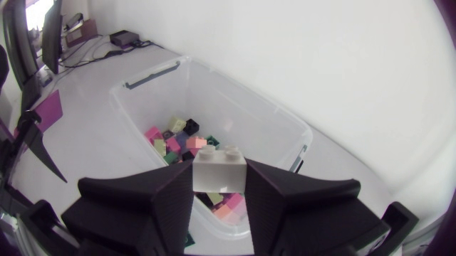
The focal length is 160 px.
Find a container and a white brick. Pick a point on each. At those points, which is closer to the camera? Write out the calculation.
Container: pixel (235, 92), depth ≈ 27.3 cm
White brick: pixel (219, 168), depth ≈ 9.2 cm
Depths: 9.2 < 27.3
Closer: white brick
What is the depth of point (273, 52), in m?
0.443
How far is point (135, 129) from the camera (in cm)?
17.4
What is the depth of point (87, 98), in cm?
43.2
